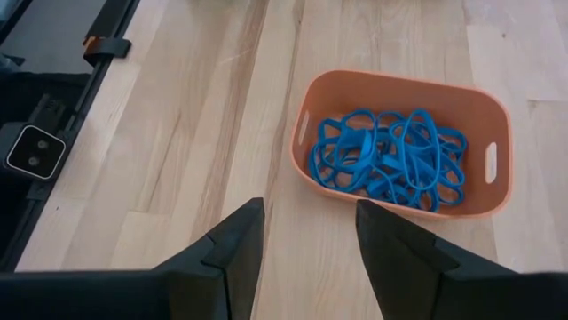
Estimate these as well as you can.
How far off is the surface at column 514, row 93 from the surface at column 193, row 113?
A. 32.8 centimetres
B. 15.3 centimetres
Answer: A
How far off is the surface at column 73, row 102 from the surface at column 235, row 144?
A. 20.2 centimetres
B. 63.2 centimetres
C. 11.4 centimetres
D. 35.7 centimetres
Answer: A
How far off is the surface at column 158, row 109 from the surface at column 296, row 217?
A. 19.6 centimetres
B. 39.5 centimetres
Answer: A
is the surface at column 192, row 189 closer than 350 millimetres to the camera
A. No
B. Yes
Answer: B
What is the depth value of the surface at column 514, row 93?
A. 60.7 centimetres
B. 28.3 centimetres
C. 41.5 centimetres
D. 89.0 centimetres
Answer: B
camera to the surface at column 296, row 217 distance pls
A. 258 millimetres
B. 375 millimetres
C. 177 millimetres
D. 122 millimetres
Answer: A
